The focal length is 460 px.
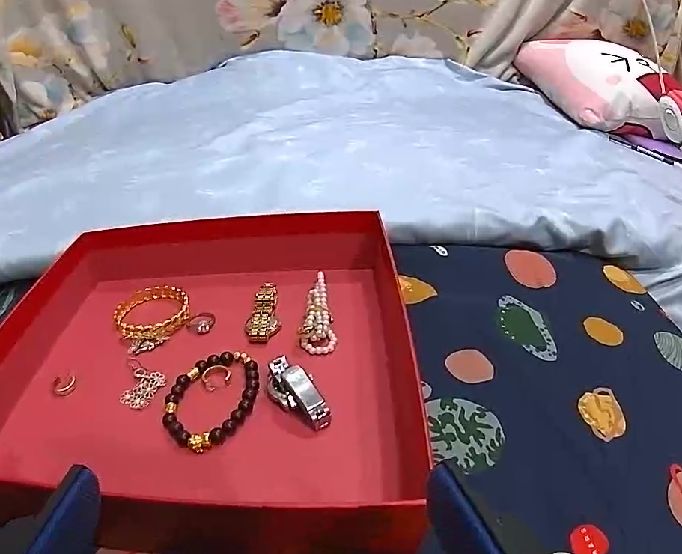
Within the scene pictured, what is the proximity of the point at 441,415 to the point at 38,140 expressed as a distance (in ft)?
2.921

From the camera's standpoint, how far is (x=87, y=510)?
8.6 cm

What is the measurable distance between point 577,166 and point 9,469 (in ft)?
2.176

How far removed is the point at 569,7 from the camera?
0.885m

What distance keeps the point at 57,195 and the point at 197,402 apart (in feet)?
1.190

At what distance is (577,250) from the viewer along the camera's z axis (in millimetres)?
402

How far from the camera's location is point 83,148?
0.639m

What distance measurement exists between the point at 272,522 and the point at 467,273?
26.1cm

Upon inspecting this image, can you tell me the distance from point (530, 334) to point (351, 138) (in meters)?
0.379

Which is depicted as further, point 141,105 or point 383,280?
point 141,105

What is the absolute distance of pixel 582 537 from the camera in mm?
170

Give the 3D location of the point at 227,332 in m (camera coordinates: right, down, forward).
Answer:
(-0.075, 0.036, 0.301)

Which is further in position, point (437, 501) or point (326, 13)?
point (326, 13)

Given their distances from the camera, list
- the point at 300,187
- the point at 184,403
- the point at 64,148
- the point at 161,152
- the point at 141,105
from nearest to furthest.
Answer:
the point at 184,403 < the point at 300,187 < the point at 161,152 < the point at 64,148 < the point at 141,105

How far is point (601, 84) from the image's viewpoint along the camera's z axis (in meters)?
0.763

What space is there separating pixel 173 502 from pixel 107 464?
3.74 inches

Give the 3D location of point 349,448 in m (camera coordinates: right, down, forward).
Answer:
(0.006, 0.085, 0.220)

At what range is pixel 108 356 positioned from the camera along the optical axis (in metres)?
0.280

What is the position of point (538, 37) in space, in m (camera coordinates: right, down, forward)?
(0.498, -0.595, 0.954)

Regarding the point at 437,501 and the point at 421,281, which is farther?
the point at 421,281

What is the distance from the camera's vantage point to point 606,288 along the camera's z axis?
0.359 m

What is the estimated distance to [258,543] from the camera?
152mm

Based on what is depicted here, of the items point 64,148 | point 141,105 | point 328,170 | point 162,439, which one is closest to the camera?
point 162,439
